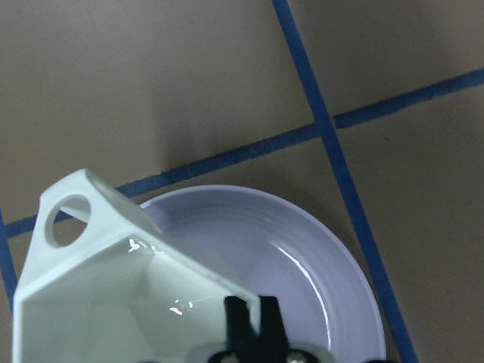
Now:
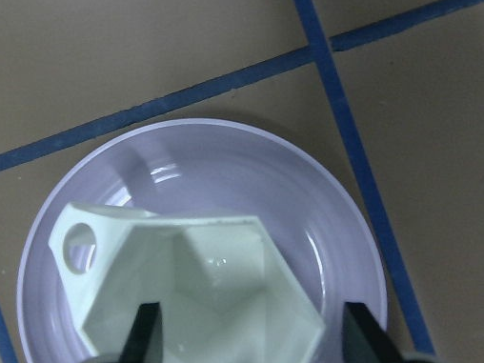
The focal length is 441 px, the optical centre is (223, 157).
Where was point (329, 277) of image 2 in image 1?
[334, 328]
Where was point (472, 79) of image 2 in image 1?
[457, 154]
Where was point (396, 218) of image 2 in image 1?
[394, 275]
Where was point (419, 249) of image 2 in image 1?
[415, 303]
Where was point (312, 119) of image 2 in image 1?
[318, 186]
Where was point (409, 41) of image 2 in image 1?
[402, 120]
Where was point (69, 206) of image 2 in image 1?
moved
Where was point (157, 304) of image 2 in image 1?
moved
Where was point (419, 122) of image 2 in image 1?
[412, 190]
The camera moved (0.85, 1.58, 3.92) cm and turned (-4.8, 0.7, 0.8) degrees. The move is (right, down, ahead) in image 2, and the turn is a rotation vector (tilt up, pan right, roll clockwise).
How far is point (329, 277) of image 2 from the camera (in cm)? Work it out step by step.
In image 1: (334, 328)
Lens distortion: small
Corrected for the turn = (334, 328) rotated by (4.8, -0.7, -0.8) degrees = (327, 285)
Parallax in y = 285 - 277 = 8 px, too small to triangulate
Depth by eye ≈ 25.2 cm
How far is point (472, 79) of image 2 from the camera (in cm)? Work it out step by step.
In image 1: (457, 154)
Lens distortion: small
Corrected for the turn = (457, 154) rotated by (4.8, -0.7, -0.8) degrees = (451, 114)
Parallax in y = 114 - 79 = 35 px
Pixels from centre = 114 - 157 = -43 px
Depth = (focal length * move down - pixels from centre * move ahead) / parallax = (441 * 1.58 - (-43) * 3.92) / 35 = (696.78 - (-168.56)) / 35 = 865.34 / 35 = 24.7 cm
